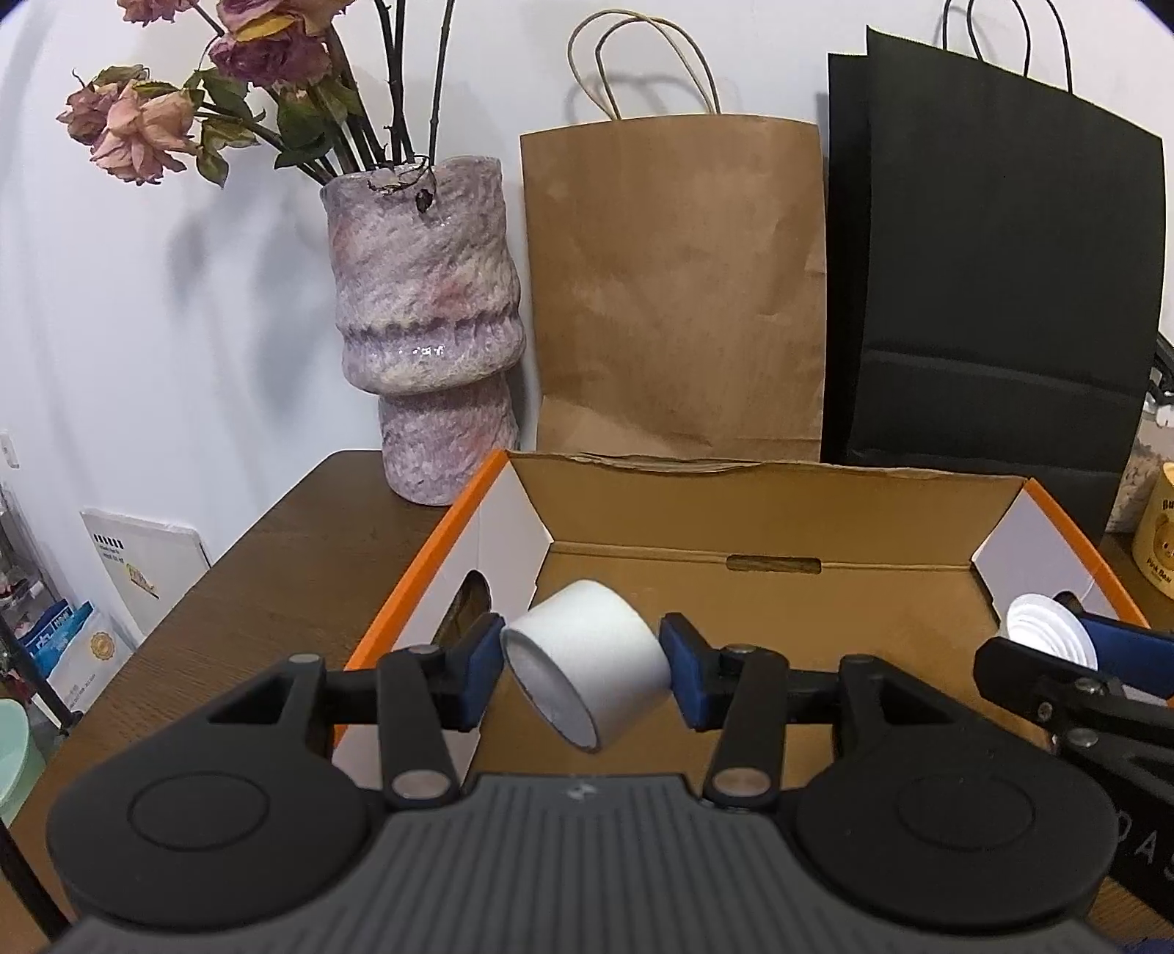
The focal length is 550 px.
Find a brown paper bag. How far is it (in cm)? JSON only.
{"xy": [676, 286], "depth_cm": 33.1}
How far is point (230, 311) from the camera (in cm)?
47.3
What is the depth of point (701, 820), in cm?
5.3
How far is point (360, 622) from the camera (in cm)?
28.9
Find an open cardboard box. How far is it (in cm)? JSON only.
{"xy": [772, 527], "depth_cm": 30.5}
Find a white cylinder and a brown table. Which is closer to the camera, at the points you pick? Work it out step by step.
White cylinder: at (588, 664), depth: about 12.1 cm
Brown table: at (256, 588), depth: about 31.4 cm
Compare the depths: 12.1 < 31.4
Answer: white cylinder
